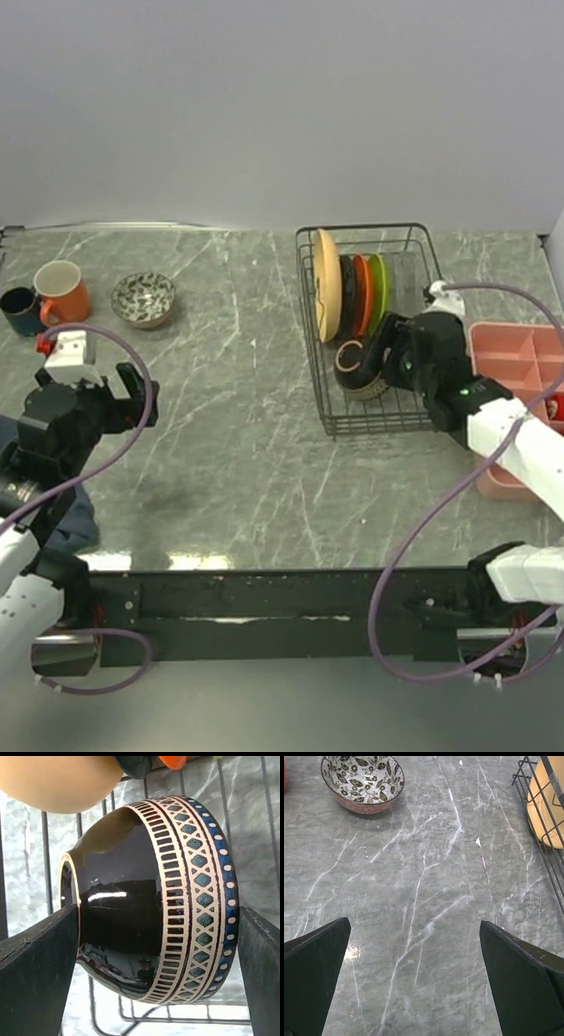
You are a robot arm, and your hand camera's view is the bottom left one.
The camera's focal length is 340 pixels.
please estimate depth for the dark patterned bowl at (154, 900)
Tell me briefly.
Its depth is about 13.4 cm.
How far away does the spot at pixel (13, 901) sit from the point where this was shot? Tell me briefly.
36.2 cm or so.
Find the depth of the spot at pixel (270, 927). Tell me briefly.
Depth: 11.4 cm.
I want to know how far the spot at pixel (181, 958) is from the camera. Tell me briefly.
Around 13.7 cm.
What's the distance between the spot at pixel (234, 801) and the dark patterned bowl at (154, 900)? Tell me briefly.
They're about 15.8 cm apart.
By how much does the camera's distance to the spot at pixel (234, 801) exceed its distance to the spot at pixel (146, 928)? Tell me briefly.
I'd say 12.1 cm.
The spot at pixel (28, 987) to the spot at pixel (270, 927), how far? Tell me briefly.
I get 7.8 cm.
